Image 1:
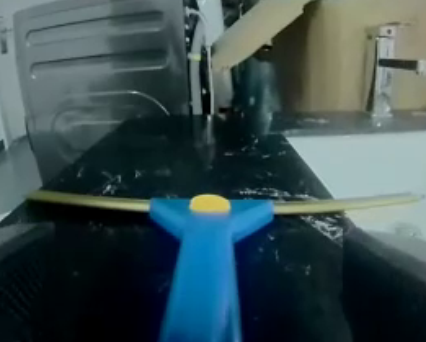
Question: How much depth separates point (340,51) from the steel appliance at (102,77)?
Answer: 13.0cm

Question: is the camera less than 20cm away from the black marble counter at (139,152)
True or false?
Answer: False

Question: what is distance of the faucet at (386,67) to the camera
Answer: 37.9cm

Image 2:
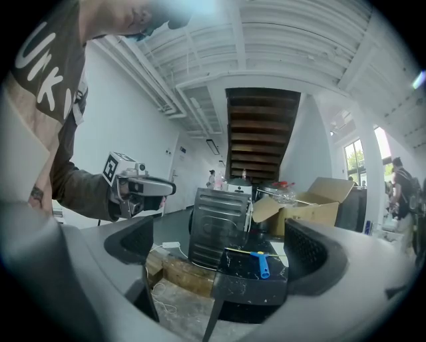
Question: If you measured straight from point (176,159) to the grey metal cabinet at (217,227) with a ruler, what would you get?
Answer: 205.4cm

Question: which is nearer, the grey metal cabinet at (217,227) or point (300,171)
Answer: The grey metal cabinet at (217,227)

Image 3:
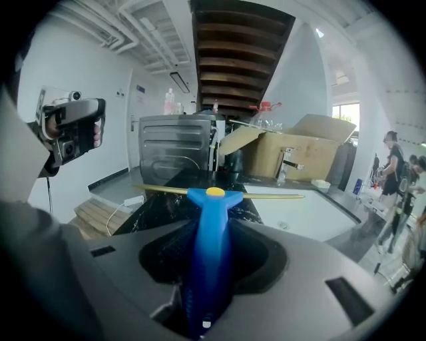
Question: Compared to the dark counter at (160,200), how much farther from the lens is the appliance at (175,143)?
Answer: 35.9cm

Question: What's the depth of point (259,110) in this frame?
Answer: 61.8cm

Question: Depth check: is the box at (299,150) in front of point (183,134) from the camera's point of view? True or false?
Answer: True

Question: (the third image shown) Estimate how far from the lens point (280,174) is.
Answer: 45.0cm

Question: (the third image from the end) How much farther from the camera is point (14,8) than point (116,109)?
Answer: 84.3cm

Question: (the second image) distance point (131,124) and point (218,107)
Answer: 159.0cm

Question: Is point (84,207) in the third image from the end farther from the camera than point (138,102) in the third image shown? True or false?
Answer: False

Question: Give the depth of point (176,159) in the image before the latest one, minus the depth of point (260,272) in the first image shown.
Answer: 231.5cm

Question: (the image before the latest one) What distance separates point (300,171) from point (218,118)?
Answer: 196.6cm

